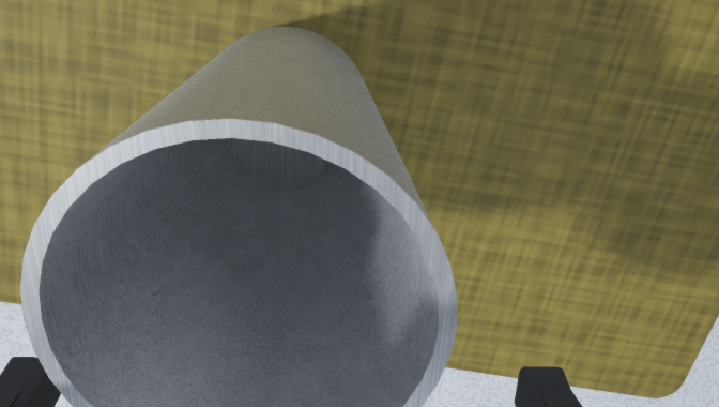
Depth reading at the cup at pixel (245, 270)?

Approx. 18 cm.

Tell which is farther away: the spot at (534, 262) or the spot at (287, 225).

The spot at (534, 262).

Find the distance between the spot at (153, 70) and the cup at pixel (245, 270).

Approx. 7 cm.

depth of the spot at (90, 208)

Approx. 13 cm.

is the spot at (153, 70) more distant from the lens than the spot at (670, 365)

No.

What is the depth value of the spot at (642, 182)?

Approx. 23 cm.

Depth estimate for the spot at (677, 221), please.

Approx. 24 cm.

